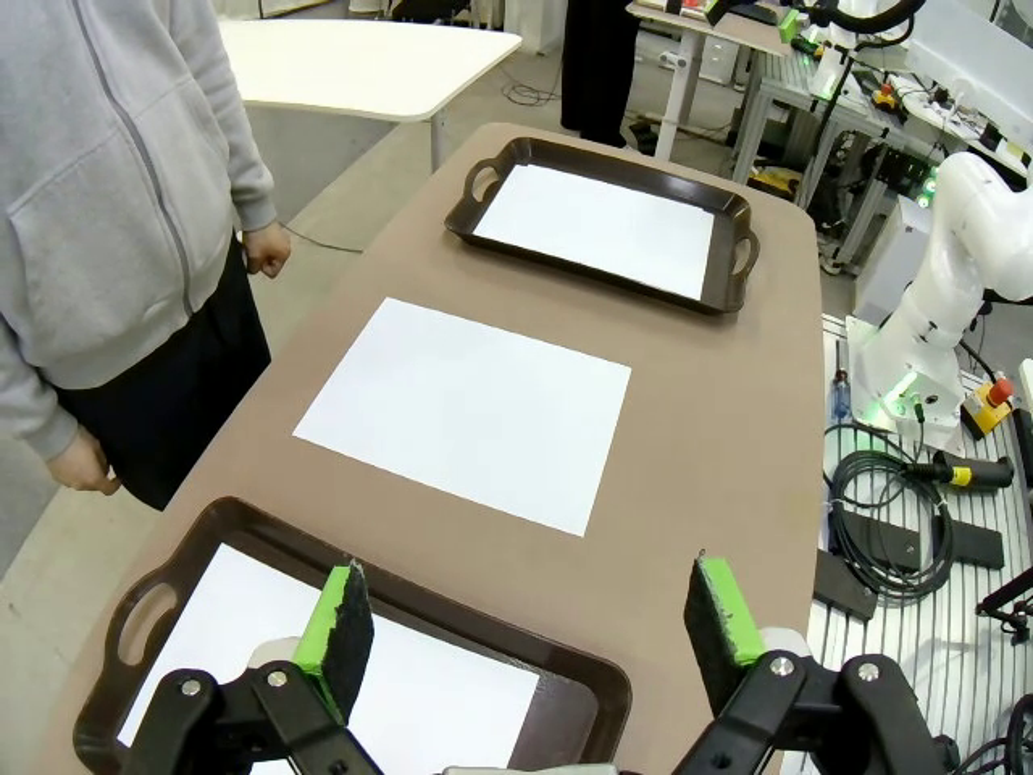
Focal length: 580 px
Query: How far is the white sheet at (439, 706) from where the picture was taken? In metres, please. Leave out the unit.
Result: 0.402
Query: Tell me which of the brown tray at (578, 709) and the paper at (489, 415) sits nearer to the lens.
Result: brown tray
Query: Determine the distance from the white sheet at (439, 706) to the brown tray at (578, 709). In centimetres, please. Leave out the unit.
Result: 10.7
